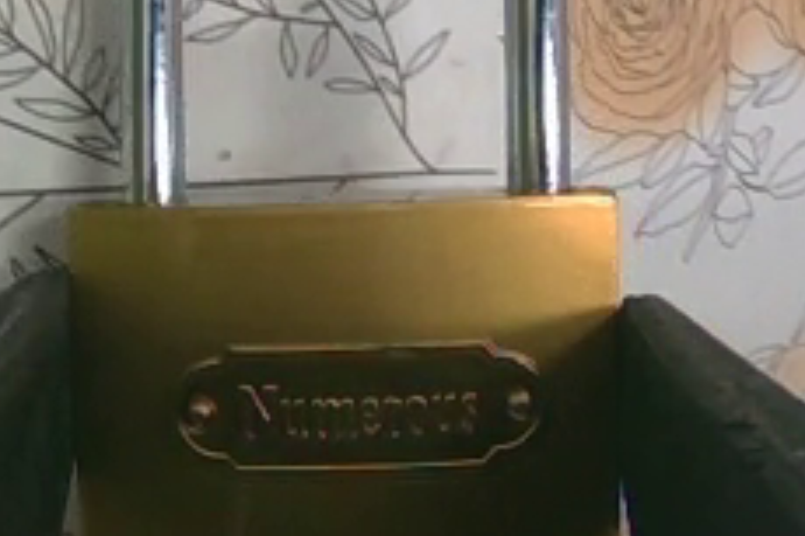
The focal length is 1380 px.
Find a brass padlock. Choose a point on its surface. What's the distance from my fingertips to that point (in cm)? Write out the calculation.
Where the fingertips would meet: pixel (345, 326), depth ≈ 14.9 cm
Brass padlock: pixel (341, 408), depth ≈ 13.7 cm
Ahead = object depth − fingertip depth = 13.7 − 14.9 = -1.2 cm
Right of the fingertips ≈ 0.0 cm
Down from the fingertips ≈ 0.7 cm
Total distance = √(ahead² + right² + down²) = √((-1.2)² + 0.0² + 0.7²) = 1.4 cm
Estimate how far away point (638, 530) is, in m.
0.14
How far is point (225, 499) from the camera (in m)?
0.14
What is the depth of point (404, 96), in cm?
17.5
